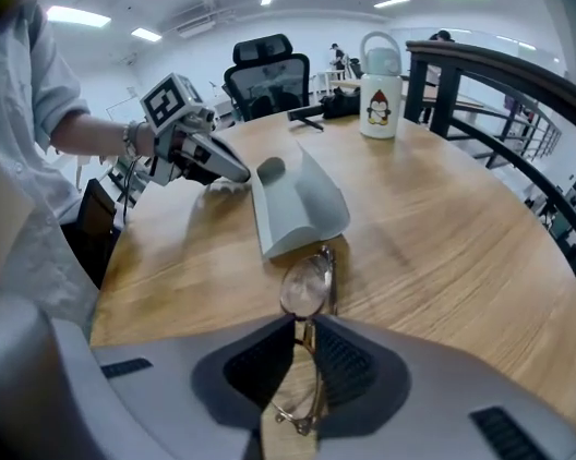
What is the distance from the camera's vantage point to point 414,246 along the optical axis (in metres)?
0.142

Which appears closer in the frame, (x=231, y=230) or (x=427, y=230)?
(x=427, y=230)

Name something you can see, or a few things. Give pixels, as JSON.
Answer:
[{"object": "glasses", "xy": [304, 285]}]

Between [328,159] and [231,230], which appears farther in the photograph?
[328,159]

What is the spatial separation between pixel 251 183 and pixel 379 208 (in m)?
0.201

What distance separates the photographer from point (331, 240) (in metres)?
0.171

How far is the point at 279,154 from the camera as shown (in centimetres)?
32.2

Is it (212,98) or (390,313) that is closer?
(390,313)

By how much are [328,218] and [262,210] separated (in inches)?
3.13

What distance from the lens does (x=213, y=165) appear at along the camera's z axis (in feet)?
0.743

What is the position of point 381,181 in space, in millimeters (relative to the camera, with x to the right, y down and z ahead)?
(135, -72, 212)

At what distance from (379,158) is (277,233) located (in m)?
0.225

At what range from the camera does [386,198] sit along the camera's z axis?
0.622ft

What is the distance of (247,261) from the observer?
0.177m

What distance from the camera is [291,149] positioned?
0.325 m

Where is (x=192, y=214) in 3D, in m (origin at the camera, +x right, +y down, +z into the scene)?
(-0.160, -0.027, 0.257)

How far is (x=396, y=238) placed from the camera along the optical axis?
0.153 meters

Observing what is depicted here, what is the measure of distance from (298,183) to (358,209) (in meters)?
0.097
